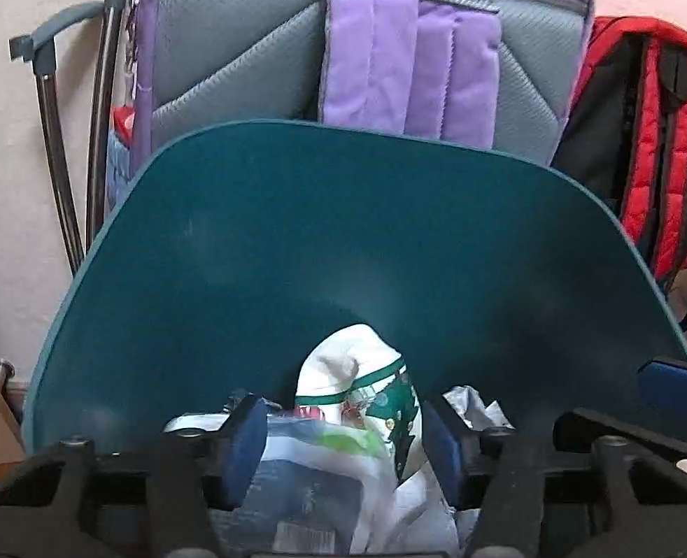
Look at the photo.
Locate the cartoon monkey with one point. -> I can't spot any cartoon monkey.
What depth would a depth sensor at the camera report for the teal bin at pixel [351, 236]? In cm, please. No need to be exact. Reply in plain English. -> The camera is separated from the teal bin at pixel [351, 236] by 30 cm.
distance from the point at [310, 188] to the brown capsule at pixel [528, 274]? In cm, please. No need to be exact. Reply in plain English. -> The camera can't see the brown capsule from here.
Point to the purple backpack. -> [365, 26]
